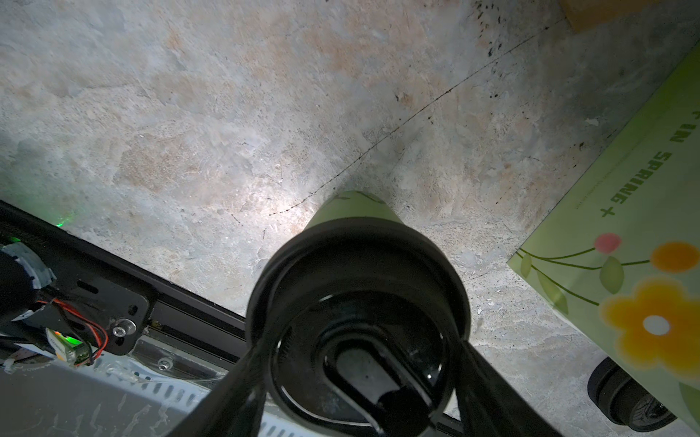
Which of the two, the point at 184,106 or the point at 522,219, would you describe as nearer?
the point at 184,106

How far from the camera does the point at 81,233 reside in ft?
0.624

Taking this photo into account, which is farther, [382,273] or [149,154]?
[149,154]

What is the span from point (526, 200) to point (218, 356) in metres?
0.304

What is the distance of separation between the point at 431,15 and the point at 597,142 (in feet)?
0.507

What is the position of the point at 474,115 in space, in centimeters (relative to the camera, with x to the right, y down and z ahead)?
(8.2, -6.7, 17.8)

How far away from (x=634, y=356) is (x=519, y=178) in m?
0.118

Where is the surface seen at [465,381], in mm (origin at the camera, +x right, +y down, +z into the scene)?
(33, 49, 78)

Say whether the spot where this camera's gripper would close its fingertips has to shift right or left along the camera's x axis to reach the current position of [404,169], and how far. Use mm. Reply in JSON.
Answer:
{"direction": "right", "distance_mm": 35}

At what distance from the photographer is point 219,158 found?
0.178 meters

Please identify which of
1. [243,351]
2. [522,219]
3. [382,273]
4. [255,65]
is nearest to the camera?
[382,273]

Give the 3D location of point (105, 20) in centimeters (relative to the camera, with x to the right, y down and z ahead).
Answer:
(-15.5, -11.0, 15.0)

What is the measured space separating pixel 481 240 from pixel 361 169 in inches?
4.59

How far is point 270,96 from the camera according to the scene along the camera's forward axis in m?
0.167

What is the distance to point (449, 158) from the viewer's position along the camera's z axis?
0.613 feet

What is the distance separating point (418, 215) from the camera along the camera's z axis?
200 mm

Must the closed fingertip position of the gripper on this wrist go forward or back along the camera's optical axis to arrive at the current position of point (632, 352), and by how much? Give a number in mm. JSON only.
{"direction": "forward", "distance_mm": 28}

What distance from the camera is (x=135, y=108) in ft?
0.542

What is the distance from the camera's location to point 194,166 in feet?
0.587

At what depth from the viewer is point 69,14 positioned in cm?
14.8

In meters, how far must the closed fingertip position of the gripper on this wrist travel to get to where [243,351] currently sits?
0.191

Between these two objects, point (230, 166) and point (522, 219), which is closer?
point (230, 166)

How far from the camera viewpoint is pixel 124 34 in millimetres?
152

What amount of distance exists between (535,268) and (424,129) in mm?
132

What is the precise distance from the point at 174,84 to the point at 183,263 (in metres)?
0.127

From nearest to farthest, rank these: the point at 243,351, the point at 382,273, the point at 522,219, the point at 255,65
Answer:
the point at 382,273, the point at 255,65, the point at 522,219, the point at 243,351

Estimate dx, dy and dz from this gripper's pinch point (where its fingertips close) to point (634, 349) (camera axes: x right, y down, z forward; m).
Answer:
(0.137, 0.013, 0.028)
